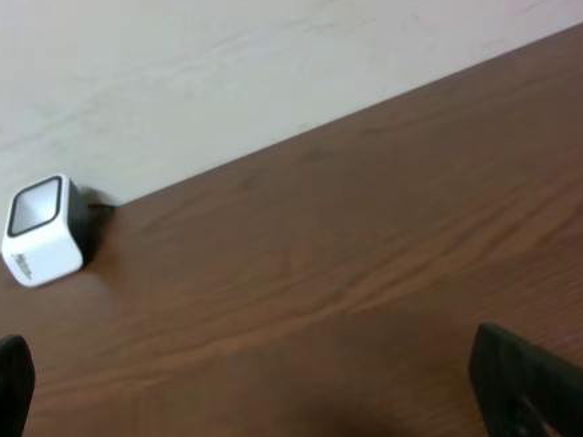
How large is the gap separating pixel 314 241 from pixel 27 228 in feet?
1.108

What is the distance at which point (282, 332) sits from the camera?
326 millimetres

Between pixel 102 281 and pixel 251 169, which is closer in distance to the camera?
pixel 102 281

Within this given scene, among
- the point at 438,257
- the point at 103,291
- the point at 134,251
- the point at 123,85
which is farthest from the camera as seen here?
the point at 123,85

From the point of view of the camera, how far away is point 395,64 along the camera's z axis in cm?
58.9

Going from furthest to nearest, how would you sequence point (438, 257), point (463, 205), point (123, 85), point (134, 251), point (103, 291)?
1. point (123, 85)
2. point (134, 251)
3. point (103, 291)
4. point (463, 205)
5. point (438, 257)

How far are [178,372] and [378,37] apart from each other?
0.471 meters

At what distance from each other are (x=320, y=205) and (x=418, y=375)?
21.3 cm

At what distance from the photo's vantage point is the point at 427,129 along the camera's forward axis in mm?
506

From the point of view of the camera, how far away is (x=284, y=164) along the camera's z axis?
1.796ft

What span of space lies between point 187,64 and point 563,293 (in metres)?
0.459

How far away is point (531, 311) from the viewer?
0.925 ft

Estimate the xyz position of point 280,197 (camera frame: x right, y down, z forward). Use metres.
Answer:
(-0.013, -0.023, 0.484)

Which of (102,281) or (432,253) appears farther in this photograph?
(102,281)

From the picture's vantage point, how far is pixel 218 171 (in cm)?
59.2

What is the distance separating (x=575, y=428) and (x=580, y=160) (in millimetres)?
380

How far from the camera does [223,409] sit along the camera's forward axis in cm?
28.6

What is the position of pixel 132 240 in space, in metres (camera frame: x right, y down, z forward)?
(-0.194, 0.027, 0.512)

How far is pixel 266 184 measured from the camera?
52.0cm

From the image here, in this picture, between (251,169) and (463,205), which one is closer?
(463,205)

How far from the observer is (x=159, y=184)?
610mm

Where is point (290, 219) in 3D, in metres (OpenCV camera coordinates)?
(-0.003, 0.001, 0.444)

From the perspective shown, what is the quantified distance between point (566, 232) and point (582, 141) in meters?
0.125
